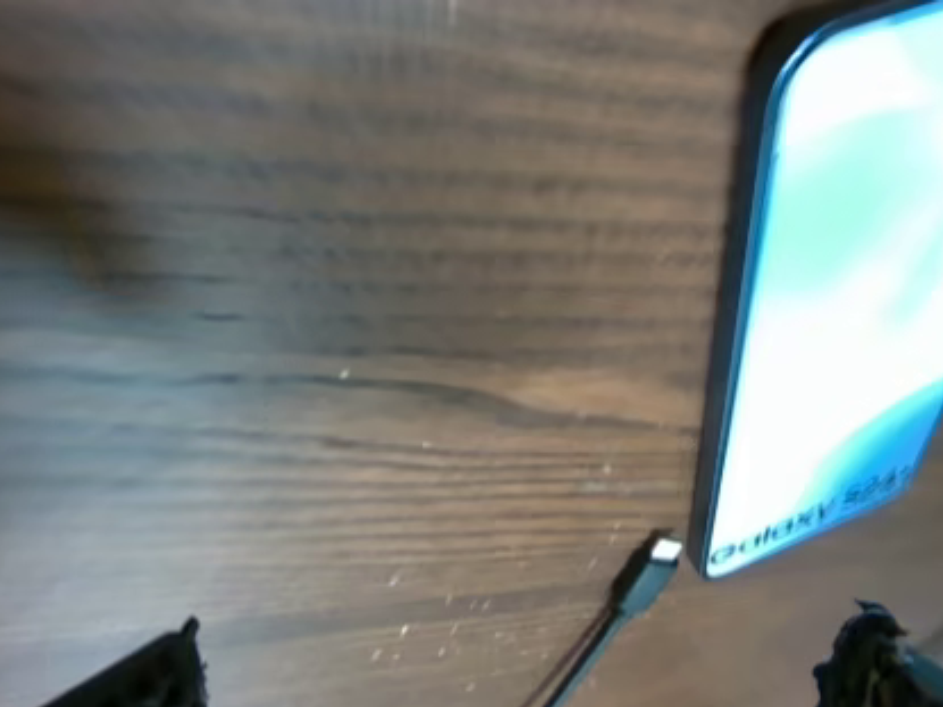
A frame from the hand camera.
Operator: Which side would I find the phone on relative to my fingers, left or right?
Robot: right
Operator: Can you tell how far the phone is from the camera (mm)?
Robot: about 123 mm
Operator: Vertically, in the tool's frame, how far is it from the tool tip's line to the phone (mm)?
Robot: up by 65 mm
